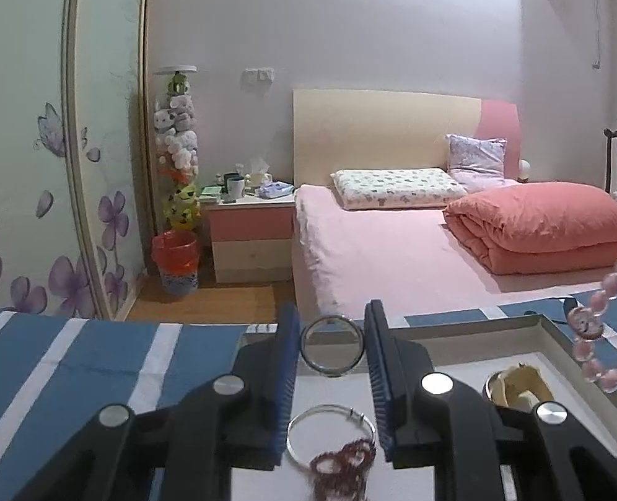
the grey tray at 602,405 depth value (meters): 0.24
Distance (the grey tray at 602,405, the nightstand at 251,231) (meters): 1.83
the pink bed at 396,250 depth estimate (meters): 1.39
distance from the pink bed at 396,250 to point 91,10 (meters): 1.62
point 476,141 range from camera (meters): 2.07
